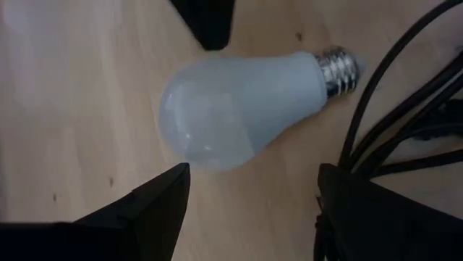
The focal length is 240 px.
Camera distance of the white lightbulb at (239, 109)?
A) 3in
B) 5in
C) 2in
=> B
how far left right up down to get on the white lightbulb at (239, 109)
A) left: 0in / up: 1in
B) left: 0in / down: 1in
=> A
